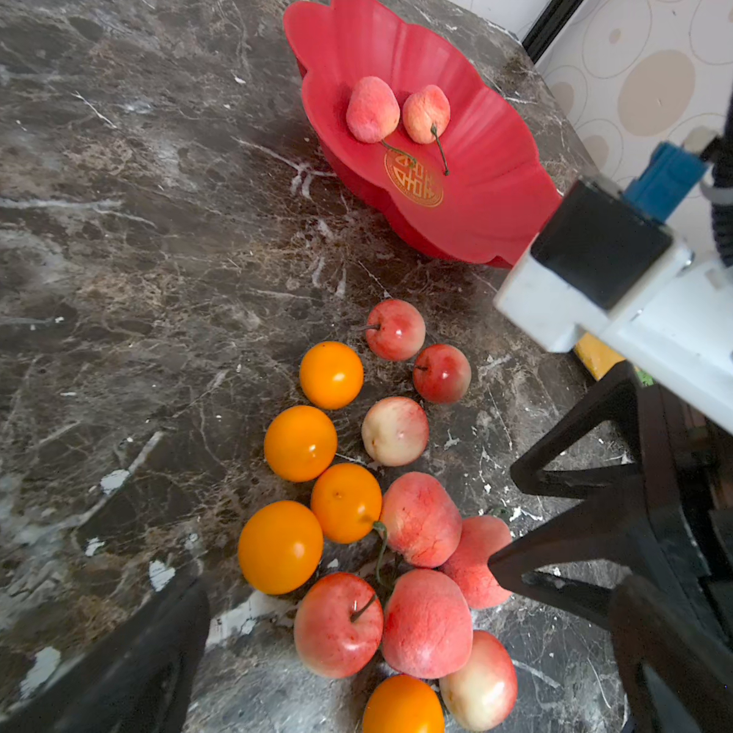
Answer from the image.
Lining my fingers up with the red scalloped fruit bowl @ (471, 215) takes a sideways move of 2.3 in right.
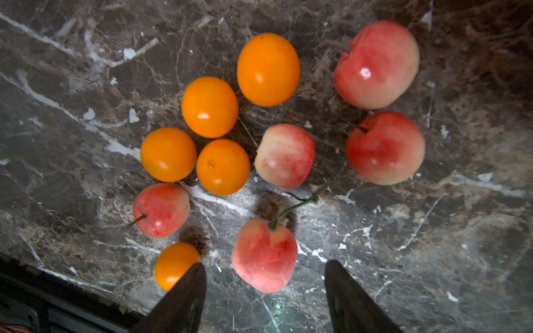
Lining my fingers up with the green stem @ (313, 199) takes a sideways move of 1.3 in right.
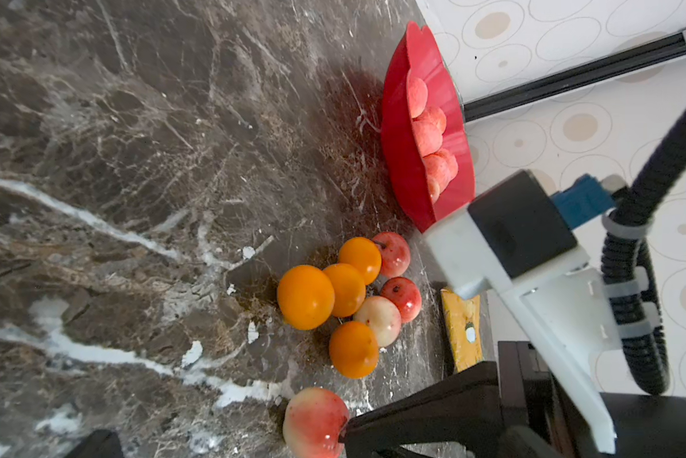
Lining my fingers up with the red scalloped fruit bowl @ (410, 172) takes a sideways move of 3.7 in right.
